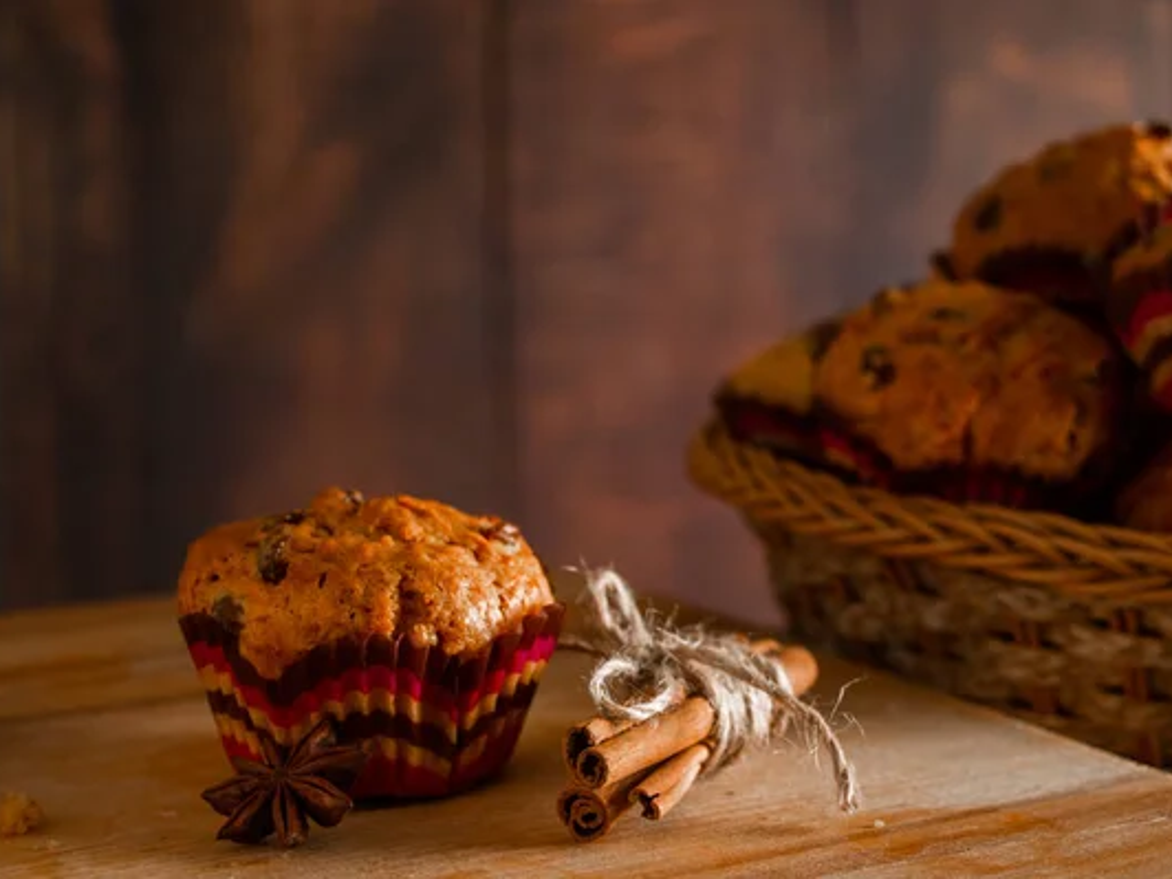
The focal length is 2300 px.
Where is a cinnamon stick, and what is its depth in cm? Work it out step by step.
Location: (675, 728)
Edges: (576, 778), (814, 657)
Size in the image = √((814 − 576)² + (778 − 657)²) = 267 px
Real size ≈ 4.9 cm
Depth = focal length × real size / size in the image = 2300 × 4.9 / 267 = 42.2 cm
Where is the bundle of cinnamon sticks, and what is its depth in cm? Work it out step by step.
Location: (650, 754)
Edges: (558, 814), (811, 655)
Size in the image = √((811 − 558)² + (814 − 655)²) = 299 px
Real size ≈ 5.4 cm
Depth = focal length × real size / size in the image = 2300 × 5.4 / 299 = 41.5 cm
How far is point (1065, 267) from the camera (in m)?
0.573
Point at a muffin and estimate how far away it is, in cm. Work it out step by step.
Location: (371, 635)
Edges: (177, 600), (543, 666)
Size in the image = √((543 − 177)² + (666 − 600)²) = 372 px
Real size ≈ 7.0 cm
Depth = focal length × real size / size in the image = 2300 × 7.0 / 372 = 43.3 cm
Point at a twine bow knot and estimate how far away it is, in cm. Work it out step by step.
Location: (701, 673)
Edges: (589, 620), (855, 776)
Size in the image = √((855 − 589)² + (776 − 620)²) = 308 px
Real size ≈ 6.0 cm
Depth = focal length × real size / size in the image = 2300 × 6.0 / 308 = 44.8 cm
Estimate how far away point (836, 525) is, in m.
0.525
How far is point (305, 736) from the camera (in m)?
0.423
